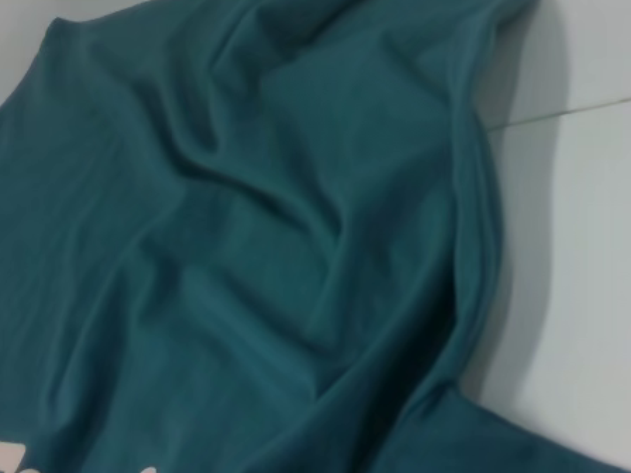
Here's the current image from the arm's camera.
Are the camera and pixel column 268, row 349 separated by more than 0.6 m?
nope
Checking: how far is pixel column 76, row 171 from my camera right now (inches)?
21.7 in
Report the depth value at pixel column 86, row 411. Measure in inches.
14.5 in
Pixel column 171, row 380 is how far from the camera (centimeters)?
35.8 cm
